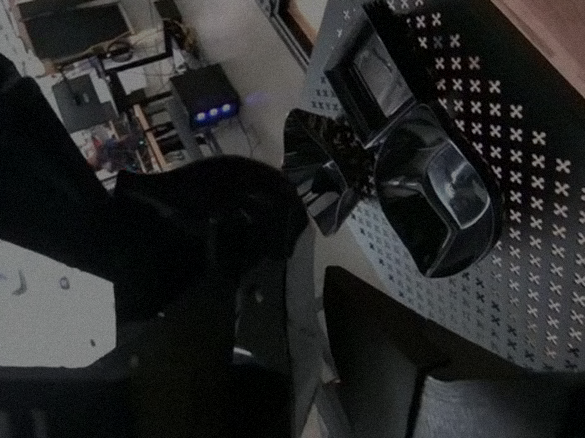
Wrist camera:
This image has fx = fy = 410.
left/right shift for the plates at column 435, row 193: 9.8 cm right.
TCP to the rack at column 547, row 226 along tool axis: 8.5 cm.
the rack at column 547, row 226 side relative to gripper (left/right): Right.
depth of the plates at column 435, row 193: 23.6 cm.
